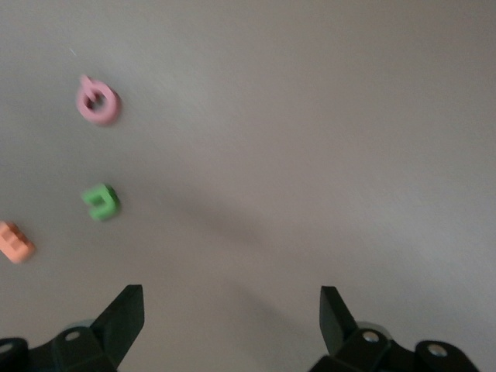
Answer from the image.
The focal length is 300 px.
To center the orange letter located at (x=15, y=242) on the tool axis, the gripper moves 7.7 inches to the left and 0.3 inches up.
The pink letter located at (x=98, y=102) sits 8.0 inches from the gripper's fingertips.
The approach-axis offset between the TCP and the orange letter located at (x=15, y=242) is 3.8 inches.
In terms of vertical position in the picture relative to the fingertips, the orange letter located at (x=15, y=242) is further up.
